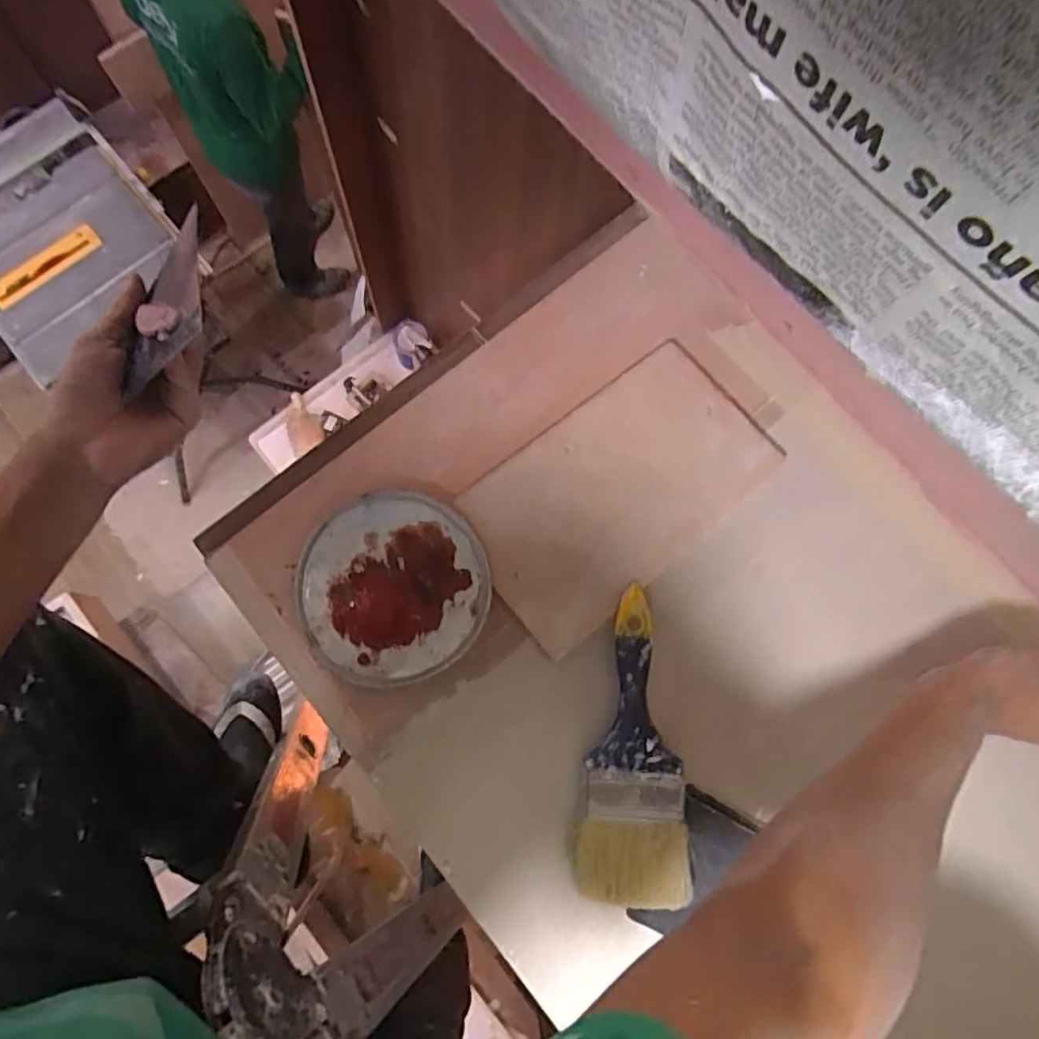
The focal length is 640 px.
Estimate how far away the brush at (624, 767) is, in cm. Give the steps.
Edge pixels: (628, 585), (653, 910)
Actual size across the view: about 24.9 cm
Size in pixels = sqrt((653 - 628)^2 + (910 - 585)^2) = 326 px
Depth = focal length * actual size / size in pixels = 640 * 24.9 / 326 = 48.9 cm
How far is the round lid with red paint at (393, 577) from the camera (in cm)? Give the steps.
Edge pixels: (293, 588), (492, 588)
Actual size across the view: about 15.8 cm
Size in pixels = 492 - 293 = 199 px
Depth = focal length * actual size / size in pixels = 640 * 15.8 / 199 = 50.8 cm
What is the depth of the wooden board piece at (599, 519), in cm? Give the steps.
Edge pixels: (497, 594), (729, 395)
Actual size across the view: about 25.5 cm
Size in pixels = sqrt((729 - 497)^2 + (594 - 395)^2) = 306 px
Depth = focal length * actual size / size in pixels = 640 * 25.5 / 306 = 53.3 cm
